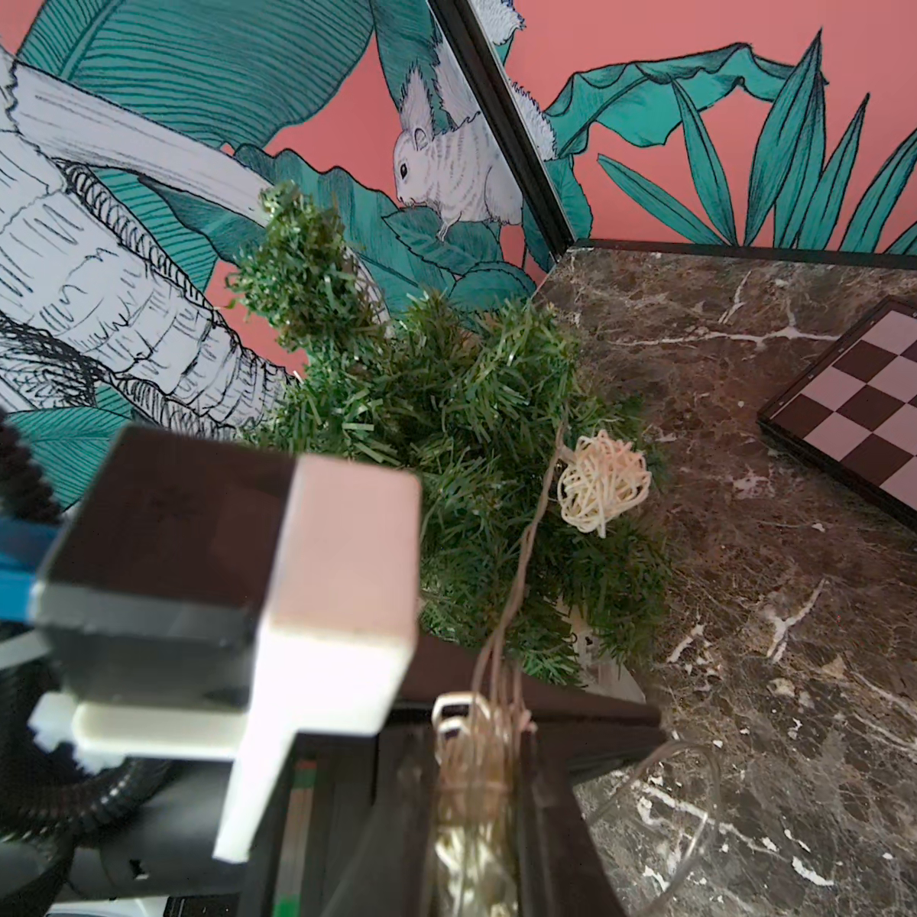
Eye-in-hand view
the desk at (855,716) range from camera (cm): 34.0
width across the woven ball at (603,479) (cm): 3.7
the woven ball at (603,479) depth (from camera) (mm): 195
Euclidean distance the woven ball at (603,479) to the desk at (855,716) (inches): 11.5
